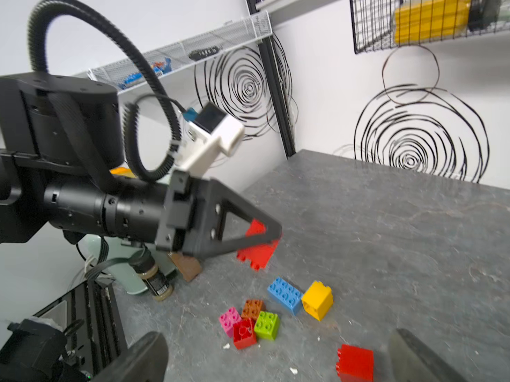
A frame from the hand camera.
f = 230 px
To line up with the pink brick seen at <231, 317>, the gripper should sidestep left.
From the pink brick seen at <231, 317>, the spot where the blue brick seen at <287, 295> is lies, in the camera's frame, 3.7 inches to the right, 1.3 inches up and 0.1 inches forward.
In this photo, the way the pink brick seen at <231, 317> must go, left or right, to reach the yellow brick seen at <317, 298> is right.
